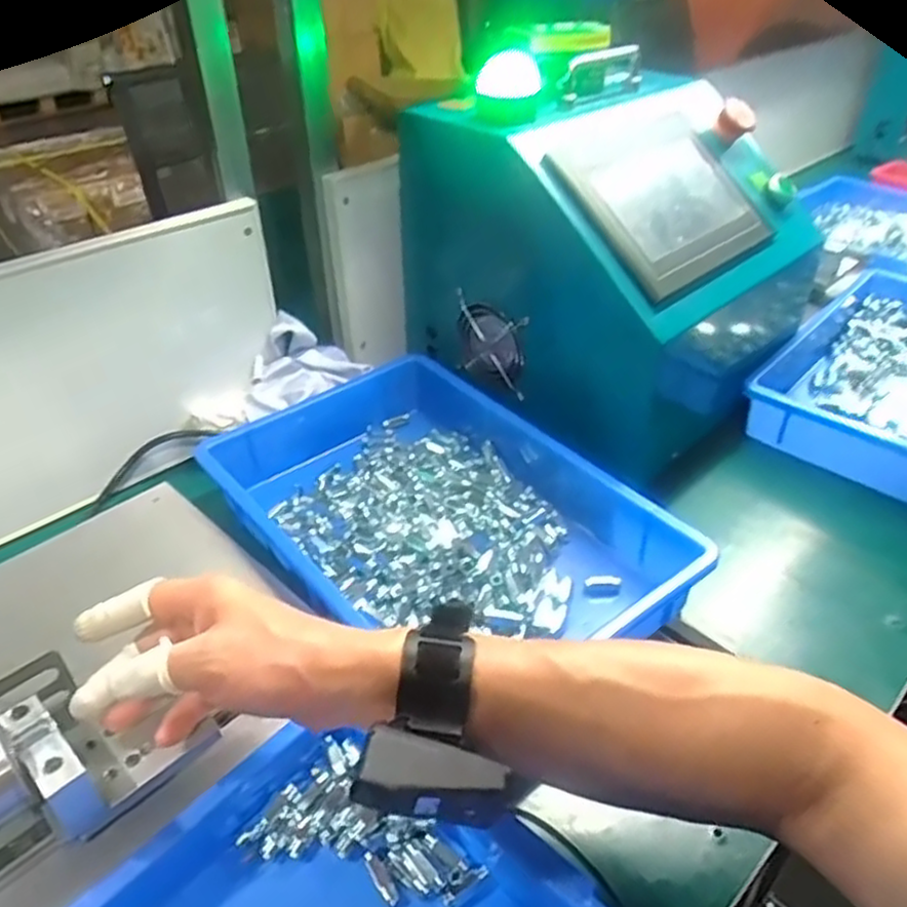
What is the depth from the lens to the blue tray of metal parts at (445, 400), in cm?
60.6
